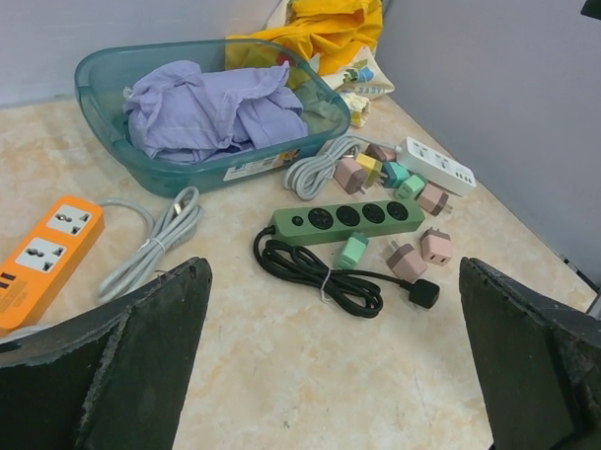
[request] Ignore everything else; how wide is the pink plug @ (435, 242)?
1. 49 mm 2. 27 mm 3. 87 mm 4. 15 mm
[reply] 1
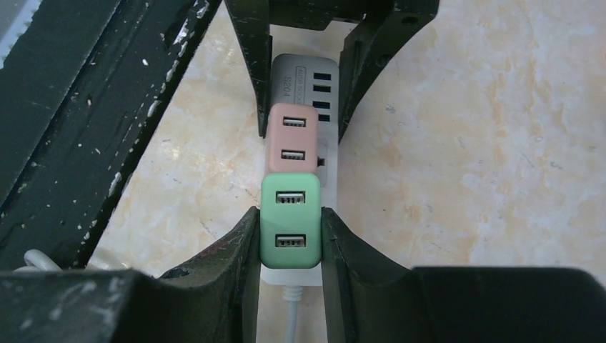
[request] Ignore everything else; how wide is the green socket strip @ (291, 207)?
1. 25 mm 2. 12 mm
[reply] 1
